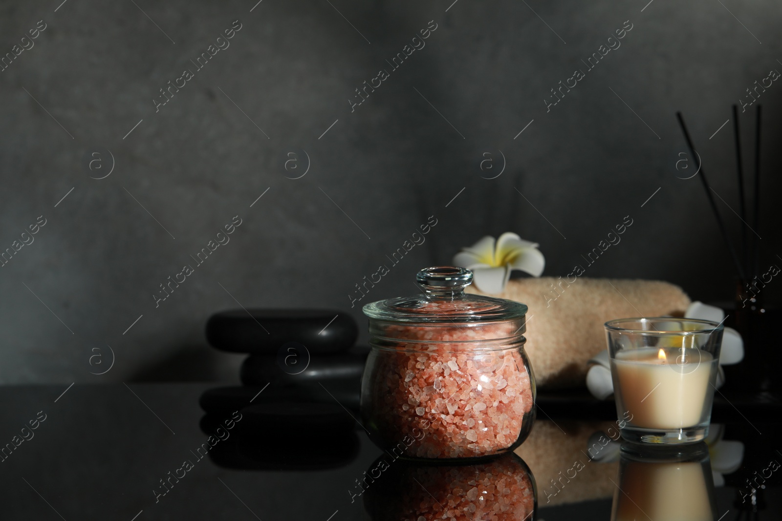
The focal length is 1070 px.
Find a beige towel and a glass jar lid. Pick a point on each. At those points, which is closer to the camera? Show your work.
Beige towel: at (581, 319), depth ~ 81.4 cm
Glass jar lid: at (445, 301), depth ~ 63.9 cm
Depths: 63.9 < 81.4
Closer to the camera: glass jar lid
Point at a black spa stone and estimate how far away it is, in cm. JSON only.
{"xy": [281, 329], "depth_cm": 85.5}
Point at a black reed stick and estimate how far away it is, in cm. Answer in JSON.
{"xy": [757, 197], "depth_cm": 81.8}
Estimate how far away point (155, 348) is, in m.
1.003
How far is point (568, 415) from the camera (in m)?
0.775
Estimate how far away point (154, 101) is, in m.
0.985
